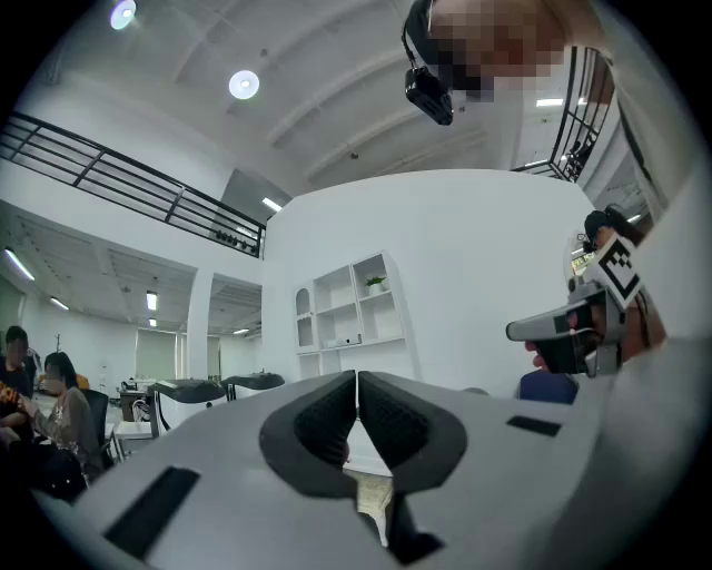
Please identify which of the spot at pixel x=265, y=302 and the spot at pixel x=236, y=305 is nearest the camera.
The spot at pixel x=265, y=302.
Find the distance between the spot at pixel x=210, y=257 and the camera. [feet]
6.2 feet.
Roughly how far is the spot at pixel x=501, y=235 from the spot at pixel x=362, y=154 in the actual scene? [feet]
16.3 feet.
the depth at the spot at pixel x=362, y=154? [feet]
14.2 feet.
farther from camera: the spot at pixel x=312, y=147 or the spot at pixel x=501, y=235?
The spot at pixel x=312, y=147.
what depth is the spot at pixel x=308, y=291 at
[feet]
5.1 feet.
